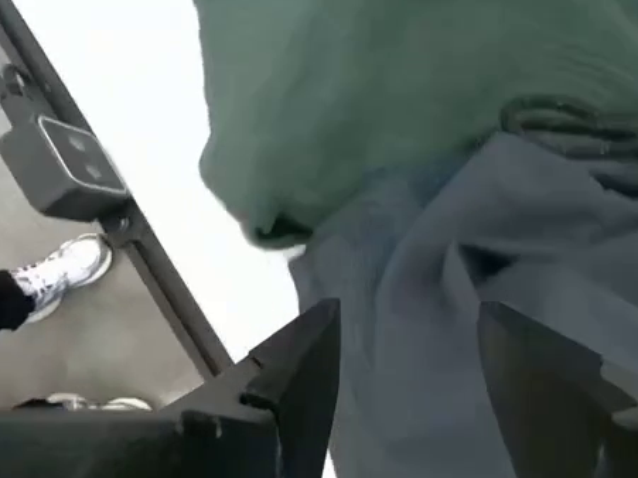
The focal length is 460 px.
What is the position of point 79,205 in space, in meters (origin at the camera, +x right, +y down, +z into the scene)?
(-0.123, -0.017, 0.250)

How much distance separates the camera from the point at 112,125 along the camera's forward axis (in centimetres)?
29.7

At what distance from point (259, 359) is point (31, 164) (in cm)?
22.3

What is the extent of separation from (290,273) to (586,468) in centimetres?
21.7

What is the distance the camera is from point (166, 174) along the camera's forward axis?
290 millimetres

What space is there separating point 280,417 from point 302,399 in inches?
0.42

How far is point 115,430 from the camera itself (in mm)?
36

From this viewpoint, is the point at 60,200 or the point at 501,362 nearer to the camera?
the point at 501,362

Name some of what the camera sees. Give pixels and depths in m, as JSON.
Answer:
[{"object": "black frame rail", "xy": [166, 283], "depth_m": 0.289}]

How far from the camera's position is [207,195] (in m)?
0.286

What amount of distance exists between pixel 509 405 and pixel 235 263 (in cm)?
21.5

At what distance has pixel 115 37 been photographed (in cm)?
30.1

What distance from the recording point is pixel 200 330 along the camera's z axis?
285 mm

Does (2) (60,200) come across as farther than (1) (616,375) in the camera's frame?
Yes

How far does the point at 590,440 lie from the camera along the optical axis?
5.8 centimetres

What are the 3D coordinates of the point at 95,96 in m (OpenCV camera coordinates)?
(-0.138, -0.089, 0.300)

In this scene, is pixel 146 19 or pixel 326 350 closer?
pixel 326 350

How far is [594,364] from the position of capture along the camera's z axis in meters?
0.068
